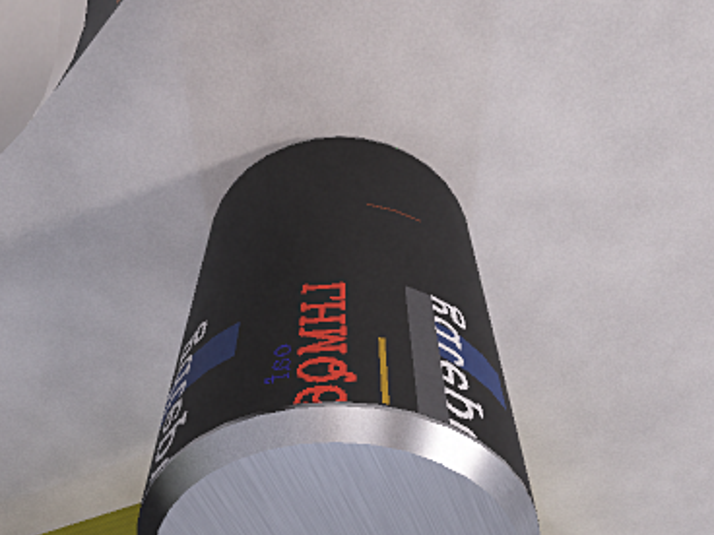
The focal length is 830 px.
viewer distance to the can at (338,423) = 5 in.
farther item, the spot at pixel (583,276) vs the spot at pixel (458,239) = The spot at pixel (583,276).
sensor-to-spot at pixel (328,413) distance = 5 in.
viewer distance to the spot at pixel (421,520) = 6 in.
